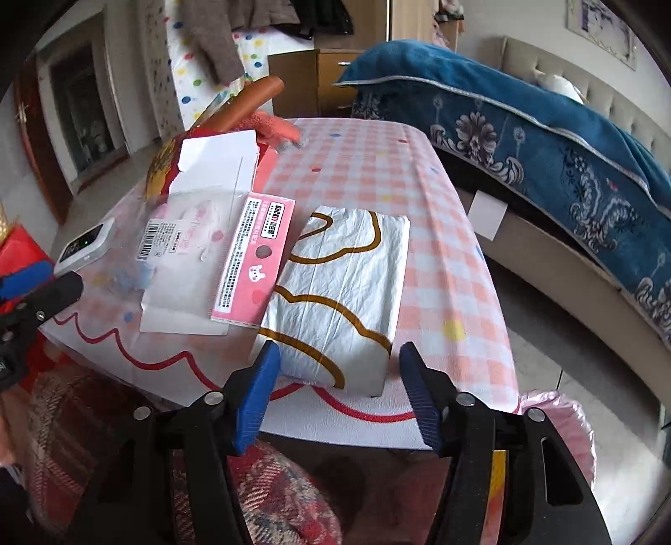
The spot at column 498, row 380 further away than the spot at column 443, row 299? Write 1 for yes and 0 for no. Answer: 0
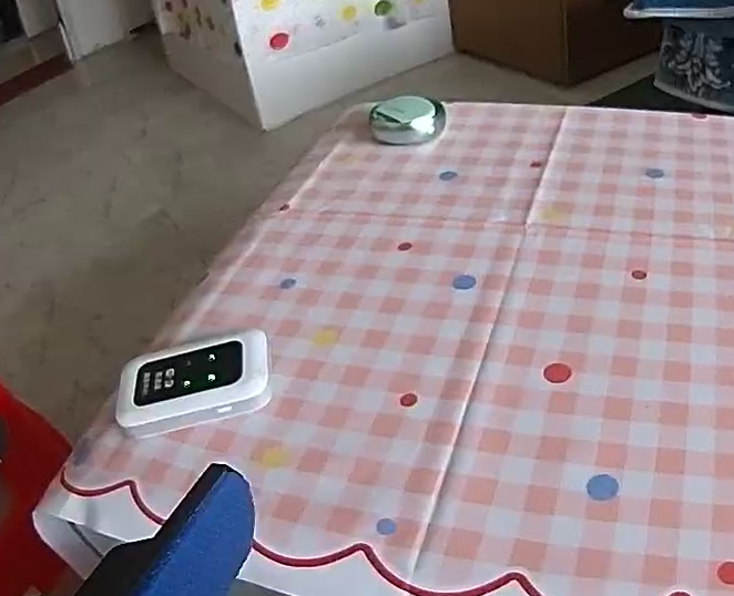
The spot at column 699, row 510 further away than the spot at column 182, row 127? Write 1 for yes and 0 for no. Answer: 0
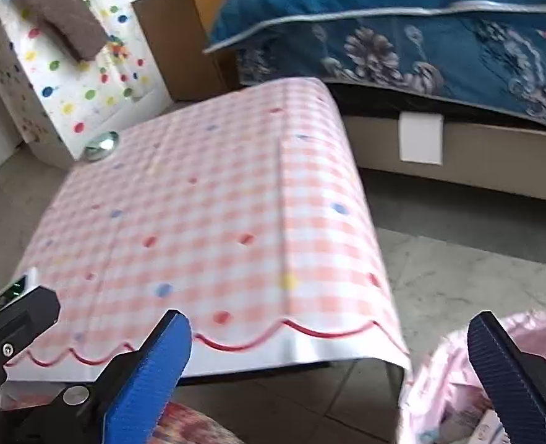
The spot at column 399, row 304 further away than the spot at column 389, row 24? Write 1 for yes and 0 for no. Answer: 1
